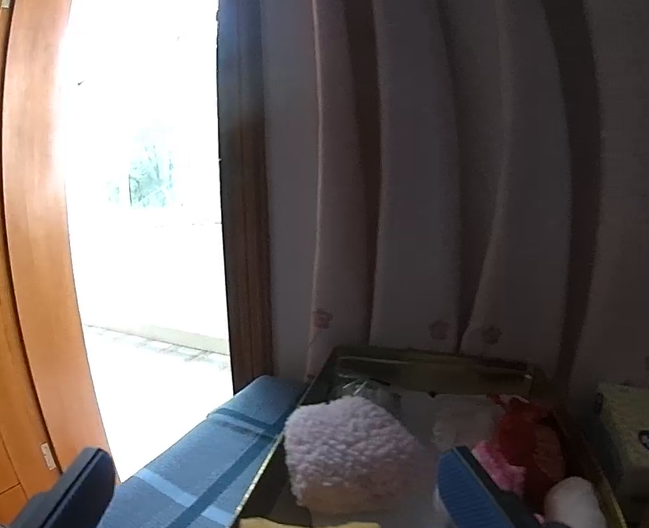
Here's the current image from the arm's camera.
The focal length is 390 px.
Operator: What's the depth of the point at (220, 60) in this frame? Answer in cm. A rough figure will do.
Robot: 39
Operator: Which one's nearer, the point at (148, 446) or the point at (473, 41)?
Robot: point at (473, 41)
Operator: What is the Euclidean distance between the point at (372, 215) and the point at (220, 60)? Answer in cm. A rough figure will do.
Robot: 26
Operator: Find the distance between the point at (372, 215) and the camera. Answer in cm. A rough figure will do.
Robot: 31
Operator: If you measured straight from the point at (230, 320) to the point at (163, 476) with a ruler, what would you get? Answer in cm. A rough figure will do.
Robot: 24
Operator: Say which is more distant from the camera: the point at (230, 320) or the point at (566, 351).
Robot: point at (230, 320)
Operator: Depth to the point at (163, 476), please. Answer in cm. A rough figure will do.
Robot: 22
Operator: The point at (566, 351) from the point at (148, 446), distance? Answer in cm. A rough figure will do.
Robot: 125
